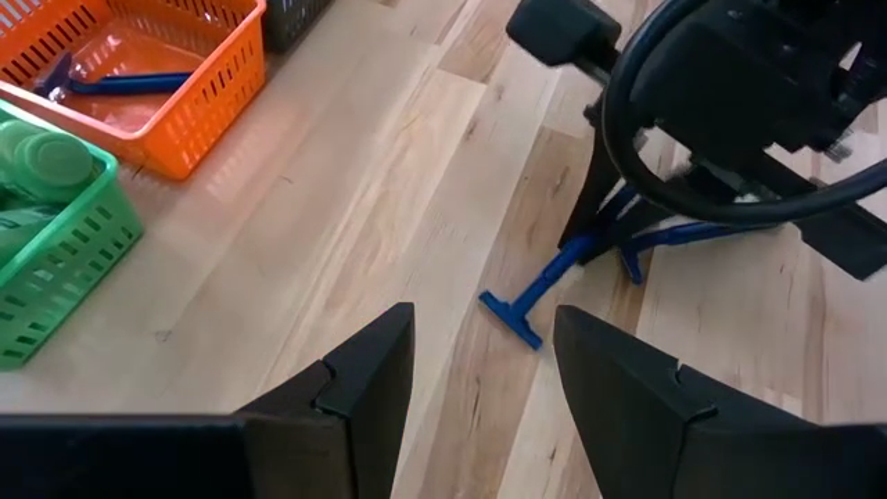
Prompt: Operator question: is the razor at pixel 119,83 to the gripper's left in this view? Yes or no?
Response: yes

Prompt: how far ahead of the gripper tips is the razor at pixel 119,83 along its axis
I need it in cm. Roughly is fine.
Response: ~20 cm

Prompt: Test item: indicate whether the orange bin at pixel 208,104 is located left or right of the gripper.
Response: left

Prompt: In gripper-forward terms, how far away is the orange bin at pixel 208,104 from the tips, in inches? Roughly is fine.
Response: ~6 in

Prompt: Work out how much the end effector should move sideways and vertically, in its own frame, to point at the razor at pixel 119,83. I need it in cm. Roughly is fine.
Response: left by 22 cm / up by 6 cm

